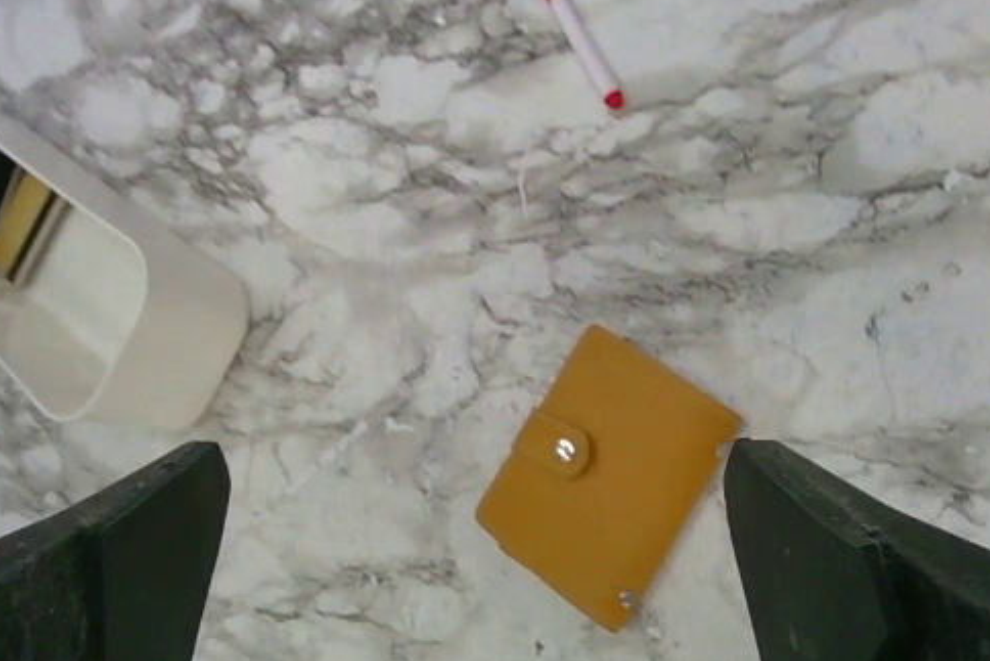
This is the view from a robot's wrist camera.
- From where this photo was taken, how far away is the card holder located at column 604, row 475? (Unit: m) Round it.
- ~0.37 m
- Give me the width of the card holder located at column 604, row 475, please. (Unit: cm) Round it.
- ~8 cm
